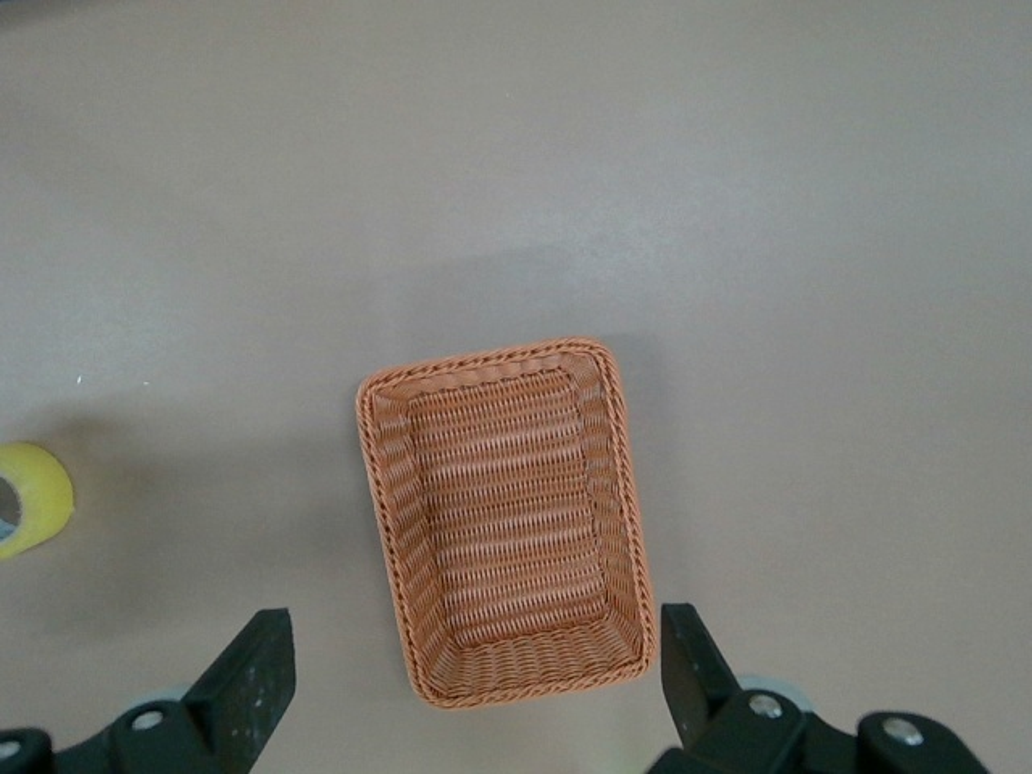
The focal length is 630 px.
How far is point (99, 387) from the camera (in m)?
0.639
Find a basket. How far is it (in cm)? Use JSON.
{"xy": [495, 450], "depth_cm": 63.8}
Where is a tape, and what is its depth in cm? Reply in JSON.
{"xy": [37, 500], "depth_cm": 60.9}
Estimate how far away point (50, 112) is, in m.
0.612
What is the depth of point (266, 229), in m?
0.622
